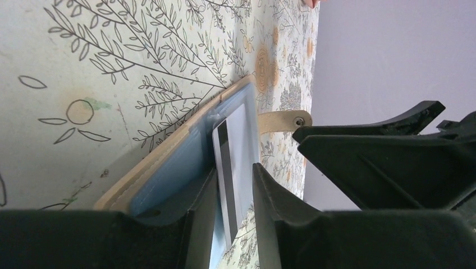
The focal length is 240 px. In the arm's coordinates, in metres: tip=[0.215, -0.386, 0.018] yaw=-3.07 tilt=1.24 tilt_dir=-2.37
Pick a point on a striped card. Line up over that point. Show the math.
Striped card: at (238, 140)
Spot straight below the gripper: (228, 166)
Gap right in the picture ≈ 0.021 m
Gap up in the picture ≈ 0.013 m
Picture right, in the arm's axes = (cos(yaw), sin(yaw)) = (cos(-3.07), sin(-3.07)) = (-0.997, -0.072)
Picture up, in the arm's axes = (-sin(yaw), cos(yaw)) = (0.072, -0.997)
Move = gap right * picture right + gap up * picture up = 0.021 * (-0.997, -0.072) + 0.013 * (0.072, -0.997) = (-0.020, -0.014) m
New position = tip + move = (0.215, -0.386) + (-0.020, -0.014) = (0.195, -0.400) m
Distance to move = sqrt((-0.020)^2 + (-0.014)^2) = 0.024 m
Lined up to begin with (within 0.02 m)? 0.024 >= 0.02, so no
